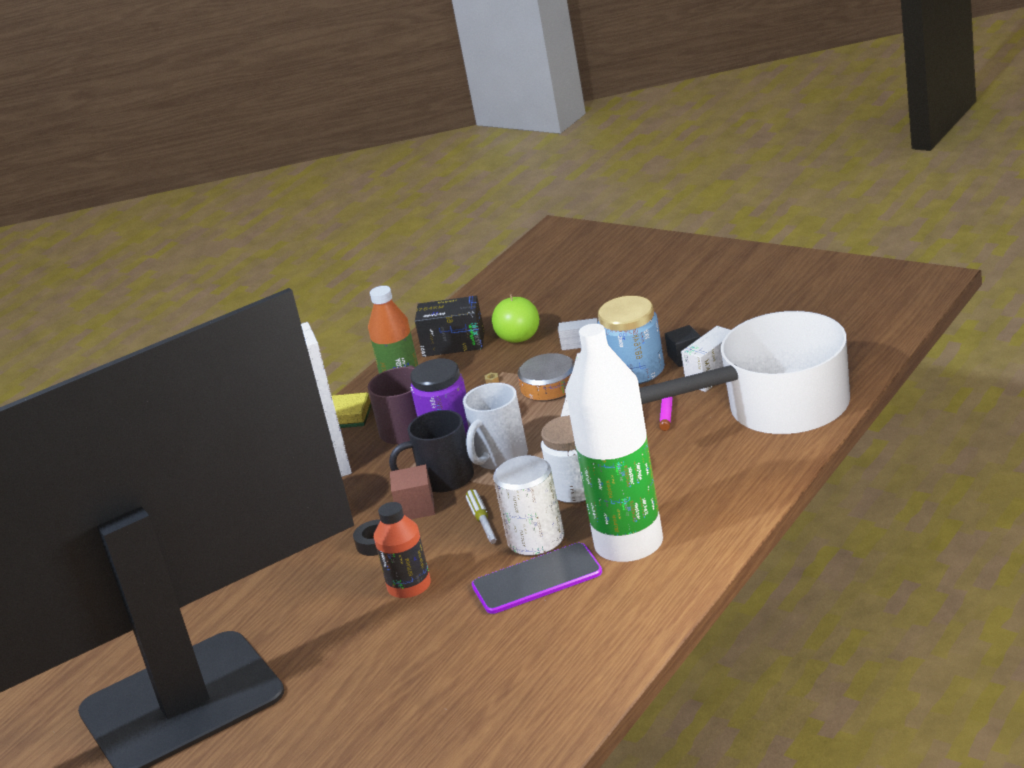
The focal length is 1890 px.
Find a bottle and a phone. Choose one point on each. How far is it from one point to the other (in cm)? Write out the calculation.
Bottle: at (401, 552), depth ≈ 235.1 cm
Phone: at (536, 578), depth ≈ 235.9 cm
Difference in the image plane ≈ 17.1 cm
Depth difference = 235.9 - 235.1 = 0.8 cm
Straight-line distance = √(difference in the image plane² + depth difference²) = √(17.1² + 0.8²) = 17.1 cm
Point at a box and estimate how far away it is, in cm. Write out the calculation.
Position in the image: (449, 326)
Opposite edges: (417, 330), (482, 321)
Span in pixels = √((482 - 417)² + (330 - 321)²) = 66 px
True span ≈ 10.1 cm
Distance from the camera = focal length · true span / span in pixels = 1890 · 10.1 / 66 = 289.2 cm
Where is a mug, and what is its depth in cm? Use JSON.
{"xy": [494, 425], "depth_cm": 256.5}
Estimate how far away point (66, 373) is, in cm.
485.8
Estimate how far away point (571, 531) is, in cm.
244.7
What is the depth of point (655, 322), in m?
2.705
